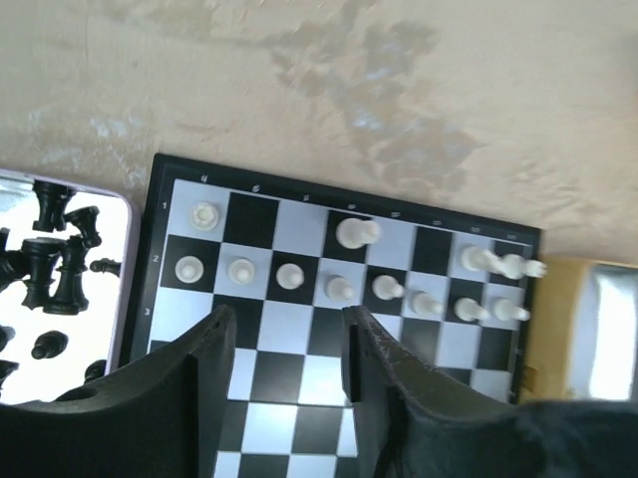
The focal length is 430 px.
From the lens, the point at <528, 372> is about 32 cm away.
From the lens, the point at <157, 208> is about 25 cm away.
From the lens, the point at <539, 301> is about 32 cm away.
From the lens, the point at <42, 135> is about 25 cm away.
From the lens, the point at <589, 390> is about 34 cm away.
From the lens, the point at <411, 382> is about 8 cm away.
